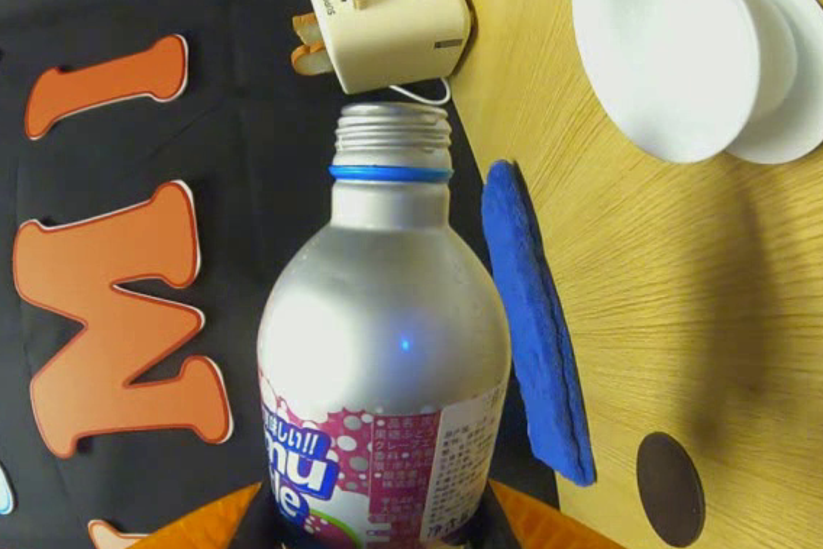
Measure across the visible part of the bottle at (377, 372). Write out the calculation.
Real span ≈ 5.2 cm
Opposite edges: (260, 372), (509, 372)
Span in the image = 509 − 260 = 249 px
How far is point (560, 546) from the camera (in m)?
0.091
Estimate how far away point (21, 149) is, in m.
0.485
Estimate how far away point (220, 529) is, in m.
0.104
